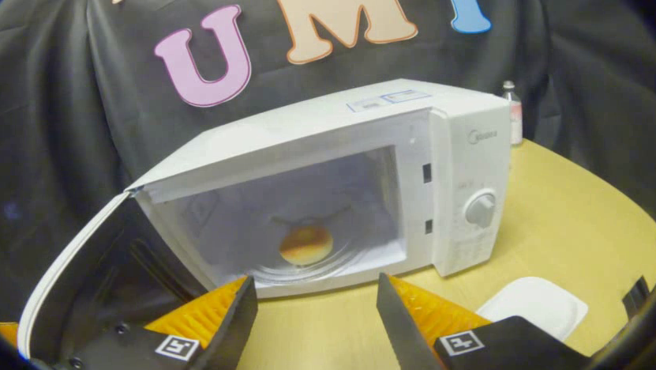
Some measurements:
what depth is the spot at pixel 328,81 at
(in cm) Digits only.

59.3

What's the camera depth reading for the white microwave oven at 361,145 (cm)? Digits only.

22.6

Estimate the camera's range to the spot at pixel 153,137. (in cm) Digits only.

64.9

